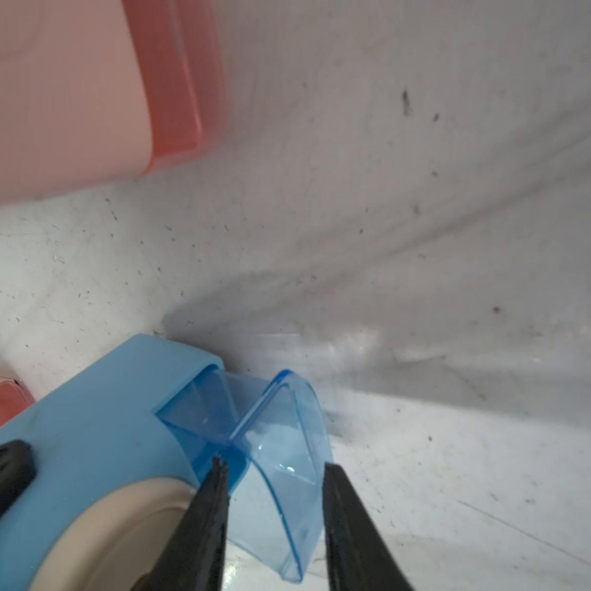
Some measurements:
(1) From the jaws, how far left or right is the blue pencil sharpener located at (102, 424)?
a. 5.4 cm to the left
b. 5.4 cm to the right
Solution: a
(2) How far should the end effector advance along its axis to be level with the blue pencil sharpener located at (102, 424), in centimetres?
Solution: 1.1 cm
